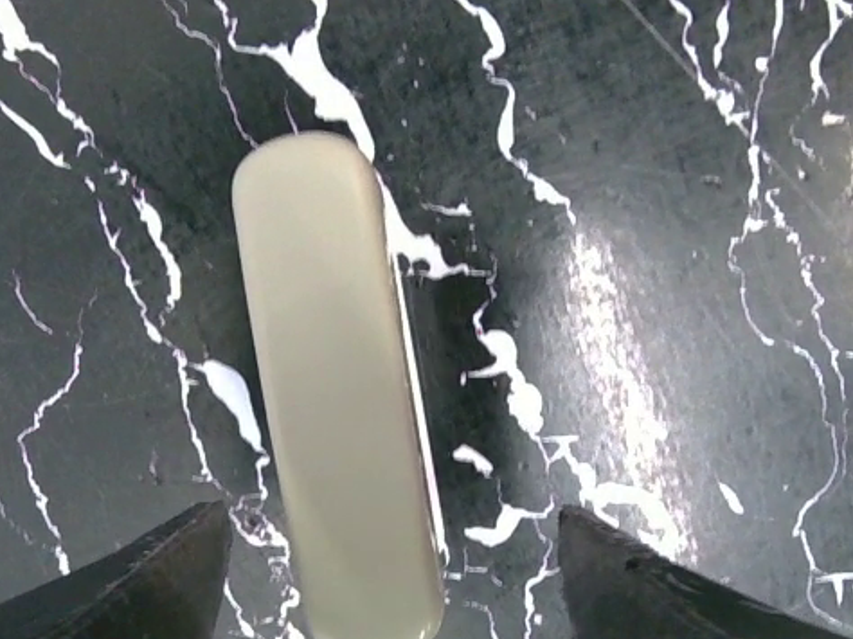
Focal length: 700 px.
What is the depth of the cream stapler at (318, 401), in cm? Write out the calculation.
True size ≈ 3.0 cm
Endpoints: (265, 411), (417, 385)
Size in the image = √((417 − 265)² + (411 − 385)²) = 154 px
Distance from the camera = focal length × true size / size in the image = 700 × 3.0 / 154 = 13.6 cm
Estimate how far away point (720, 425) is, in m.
0.179
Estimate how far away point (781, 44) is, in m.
0.153
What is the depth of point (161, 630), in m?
0.108
